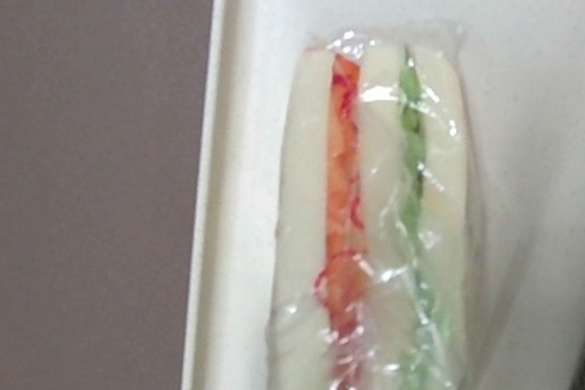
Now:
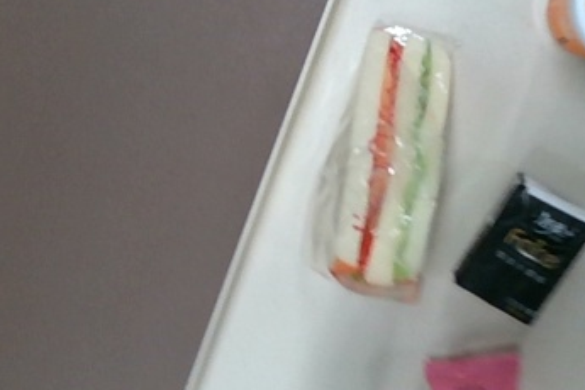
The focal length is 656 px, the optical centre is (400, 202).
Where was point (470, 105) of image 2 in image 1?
[514, 142]
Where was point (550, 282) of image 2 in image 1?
out of view
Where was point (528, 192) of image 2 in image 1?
out of view
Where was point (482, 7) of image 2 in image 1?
out of view
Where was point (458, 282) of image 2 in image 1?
out of view
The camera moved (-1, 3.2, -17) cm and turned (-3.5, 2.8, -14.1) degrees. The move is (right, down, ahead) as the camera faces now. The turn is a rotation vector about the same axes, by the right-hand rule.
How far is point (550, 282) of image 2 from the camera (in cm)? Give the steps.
In image 1: out of view, so can't triangulate
Depth by eye: about 36.9 cm
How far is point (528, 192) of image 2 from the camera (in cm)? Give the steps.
In image 1: out of view, so can't triangulate
Depth by eye: about 36.1 cm
